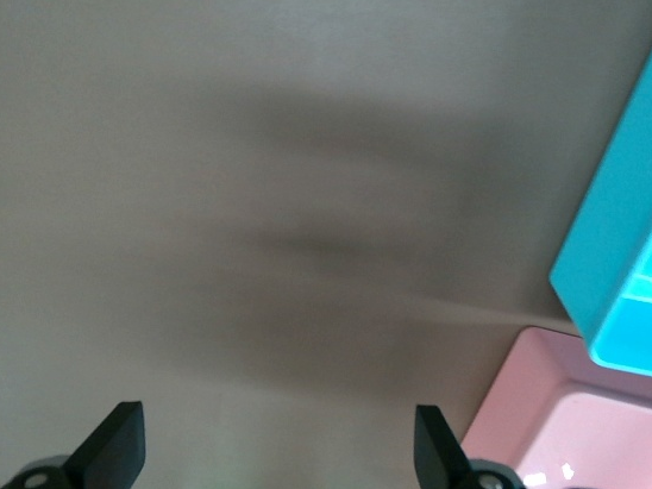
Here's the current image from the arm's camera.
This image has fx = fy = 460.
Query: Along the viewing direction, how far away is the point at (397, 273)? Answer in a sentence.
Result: It's roughly 41.0 cm from the lens.
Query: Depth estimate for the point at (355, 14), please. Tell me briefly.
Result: 32.7 cm, roughly.
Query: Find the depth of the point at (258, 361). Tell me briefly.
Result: Around 45.6 cm.
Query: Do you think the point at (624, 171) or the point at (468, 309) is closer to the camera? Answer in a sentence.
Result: It's the point at (624, 171).
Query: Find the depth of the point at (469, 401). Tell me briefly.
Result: Maybe 46.8 cm.
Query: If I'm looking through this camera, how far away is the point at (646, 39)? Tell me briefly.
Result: Approximately 32.8 cm.
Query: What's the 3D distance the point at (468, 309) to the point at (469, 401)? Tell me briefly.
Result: 11.0 cm or so.
